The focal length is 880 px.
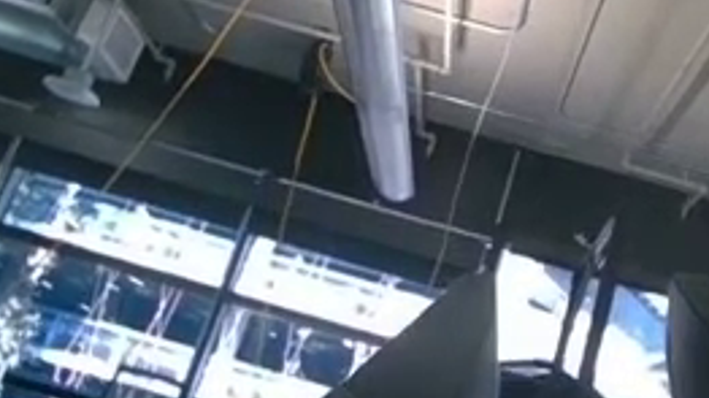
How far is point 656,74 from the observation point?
3.097 metres

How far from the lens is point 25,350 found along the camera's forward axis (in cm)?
389.2

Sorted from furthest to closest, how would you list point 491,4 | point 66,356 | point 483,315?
point 66,356
point 491,4
point 483,315

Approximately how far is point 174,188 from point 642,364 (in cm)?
216.6

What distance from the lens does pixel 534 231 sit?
384.0 centimetres

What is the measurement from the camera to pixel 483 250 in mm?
3841

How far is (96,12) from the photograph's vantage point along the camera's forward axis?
3.769 meters

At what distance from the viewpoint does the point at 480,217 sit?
387.9 cm

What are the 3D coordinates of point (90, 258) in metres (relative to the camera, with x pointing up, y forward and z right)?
(-0.245, 3.978, -1.085)

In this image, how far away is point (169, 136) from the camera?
4.132 meters

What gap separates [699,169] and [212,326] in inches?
85.41

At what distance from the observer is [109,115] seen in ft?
13.707

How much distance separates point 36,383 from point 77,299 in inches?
14.12

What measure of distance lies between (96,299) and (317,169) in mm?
1060

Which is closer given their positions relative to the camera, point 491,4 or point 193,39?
point 491,4

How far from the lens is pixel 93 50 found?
3.821 m

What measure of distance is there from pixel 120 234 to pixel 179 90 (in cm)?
70.0

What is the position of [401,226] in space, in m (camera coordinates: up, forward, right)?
(-0.117, 3.901, 0.222)

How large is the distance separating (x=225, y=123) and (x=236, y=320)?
90.6 centimetres

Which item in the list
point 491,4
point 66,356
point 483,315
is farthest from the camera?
point 66,356

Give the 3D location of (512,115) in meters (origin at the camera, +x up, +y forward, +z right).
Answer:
(0.364, 3.742, 0.691)
